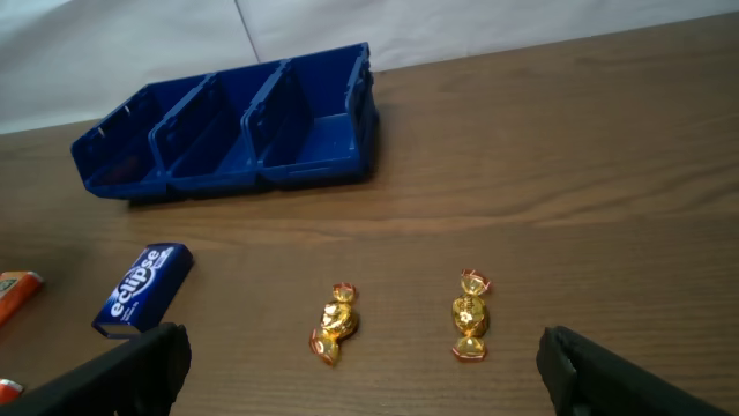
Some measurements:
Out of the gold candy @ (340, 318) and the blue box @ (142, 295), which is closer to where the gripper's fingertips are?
gold candy
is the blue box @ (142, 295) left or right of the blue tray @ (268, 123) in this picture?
left
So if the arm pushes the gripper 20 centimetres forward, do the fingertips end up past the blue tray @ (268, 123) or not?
no
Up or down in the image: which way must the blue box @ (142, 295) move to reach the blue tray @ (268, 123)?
up
